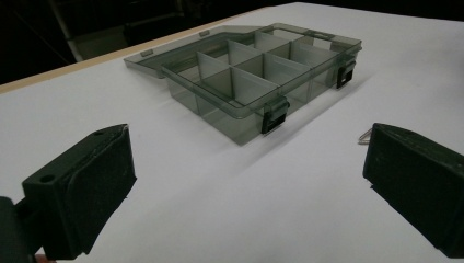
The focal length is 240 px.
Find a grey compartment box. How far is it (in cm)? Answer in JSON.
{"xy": [245, 72], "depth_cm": 22.9}
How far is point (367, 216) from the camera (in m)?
0.15
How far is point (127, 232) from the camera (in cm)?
14.7
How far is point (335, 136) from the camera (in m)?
0.21
